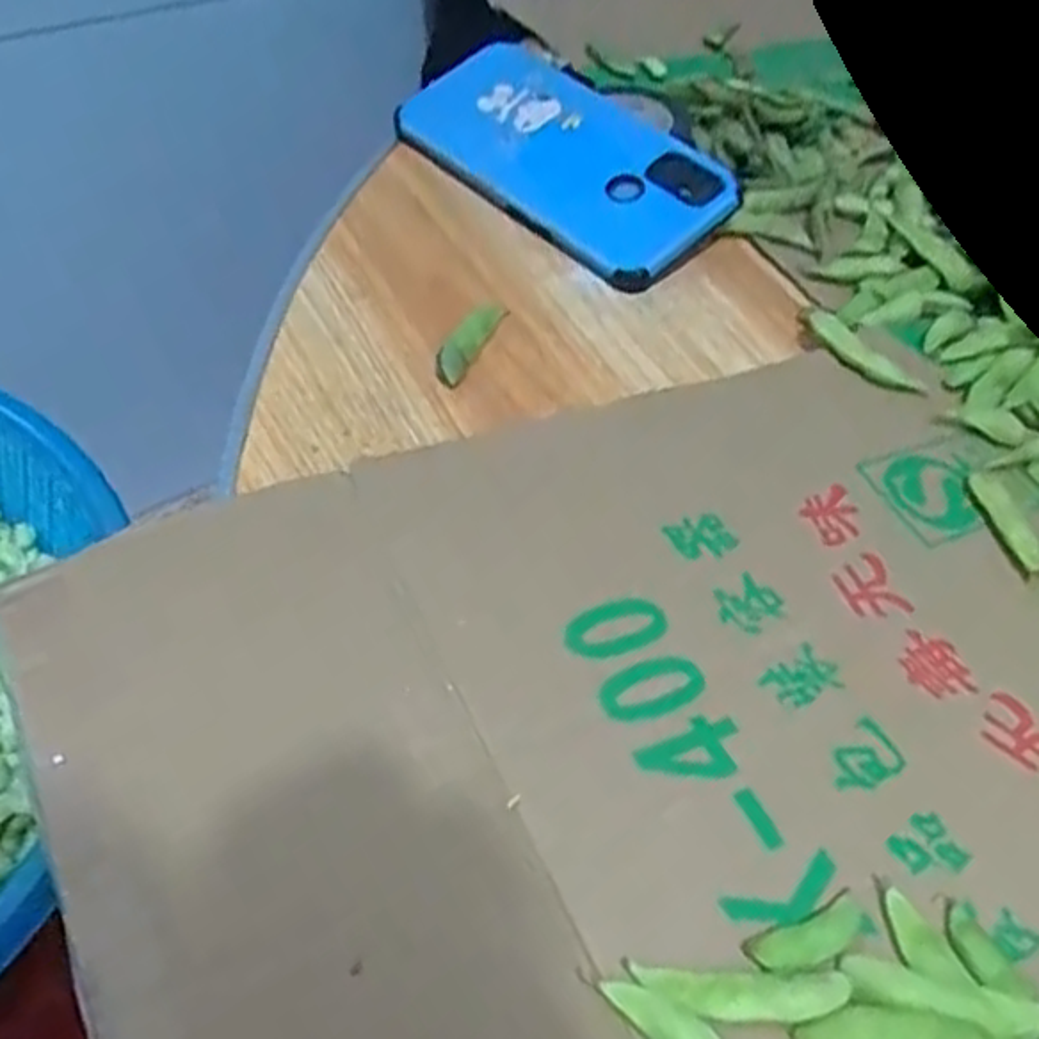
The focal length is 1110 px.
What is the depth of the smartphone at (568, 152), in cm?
51.3
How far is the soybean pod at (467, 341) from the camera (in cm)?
44.2
